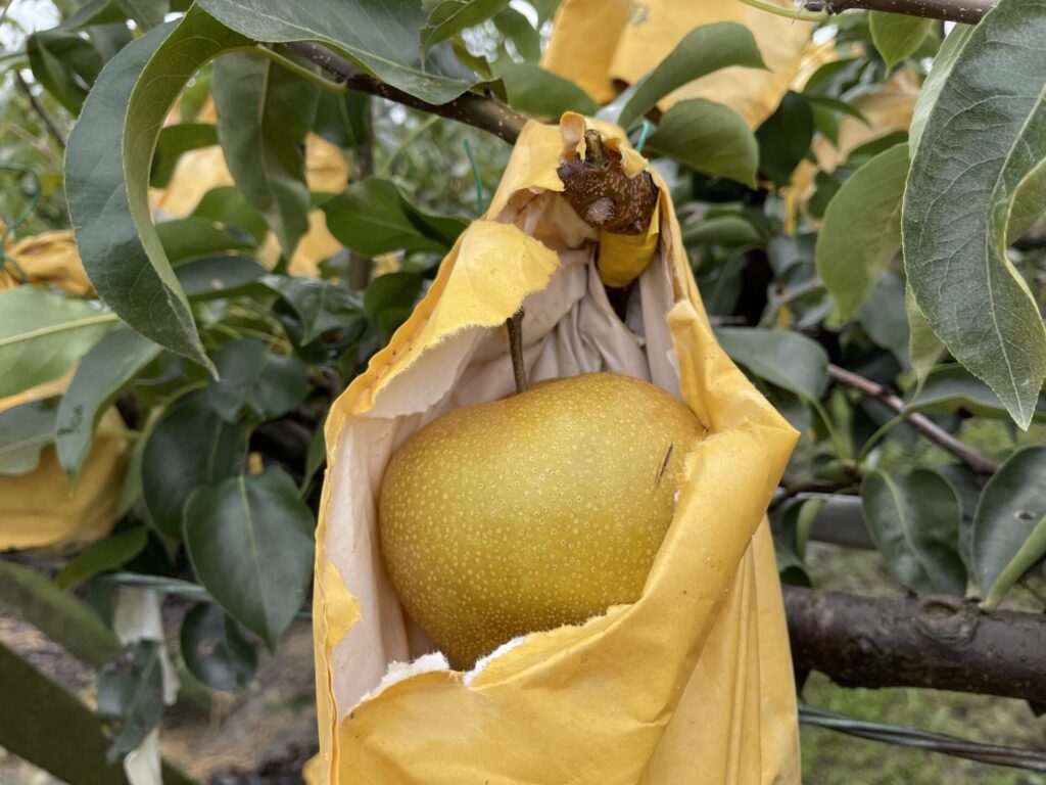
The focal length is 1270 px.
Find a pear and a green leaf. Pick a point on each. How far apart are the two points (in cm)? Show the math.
Pear: at (532, 508), depth: about 33.2 cm
Green leaf: at (112, 205), depth: about 35.6 cm
Difference across the image: about 14.3 cm
Depth difference = 35.6 - 33.2 = 2.4 cm
Total distance = sqrt(difference across the image^2 + depth difference^2) = sqrt(14.3^2 + 2.4^2) = 14.5 cm
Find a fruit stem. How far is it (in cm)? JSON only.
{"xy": [517, 349], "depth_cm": 37.6}
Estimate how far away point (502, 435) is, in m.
0.345
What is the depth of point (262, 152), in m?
0.478
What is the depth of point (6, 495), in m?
0.523
